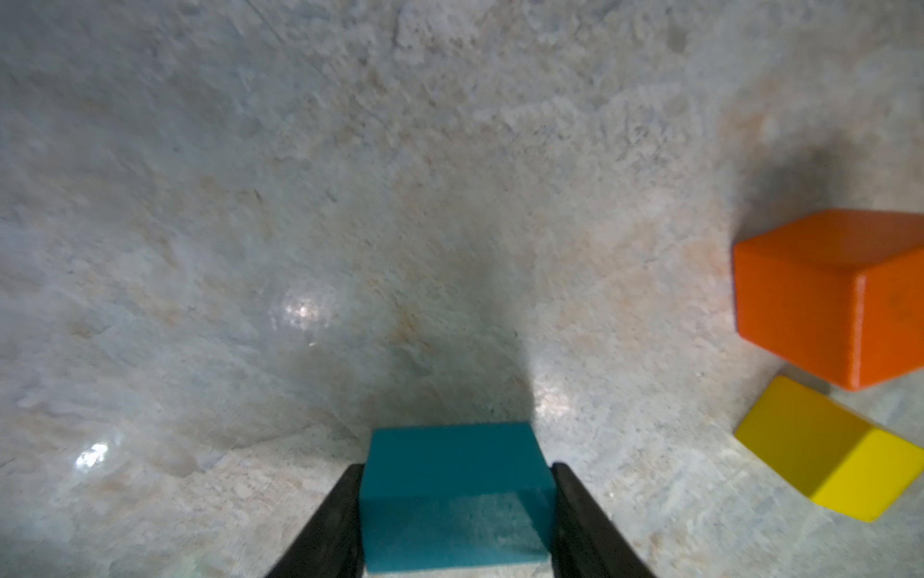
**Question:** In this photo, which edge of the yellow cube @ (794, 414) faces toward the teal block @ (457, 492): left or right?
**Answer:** Left

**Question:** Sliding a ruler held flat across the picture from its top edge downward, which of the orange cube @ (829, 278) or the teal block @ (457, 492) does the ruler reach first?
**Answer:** The orange cube

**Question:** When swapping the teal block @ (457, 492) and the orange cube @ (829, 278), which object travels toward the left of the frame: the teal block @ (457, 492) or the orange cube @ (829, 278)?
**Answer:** The orange cube

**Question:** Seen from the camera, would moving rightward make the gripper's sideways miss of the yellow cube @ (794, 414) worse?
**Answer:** No

